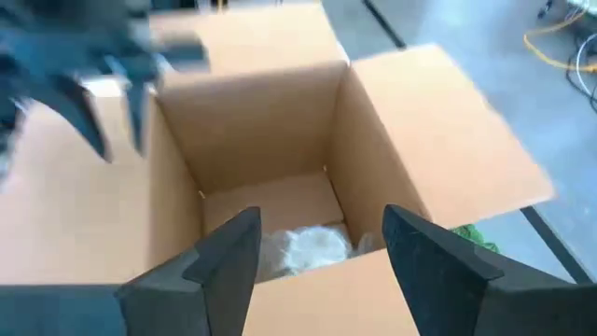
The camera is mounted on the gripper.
camera to pixel [405, 77] distance pls
Report lengths in millimetres. -> 367 millimetres.
At what distance from the camera does pixel [230, 260] appear (millimetres)? -> 71 millimetres.
Less than 2100 millimetres from the camera: is that where pixel [590, 144] is? Yes or no? -> Yes.
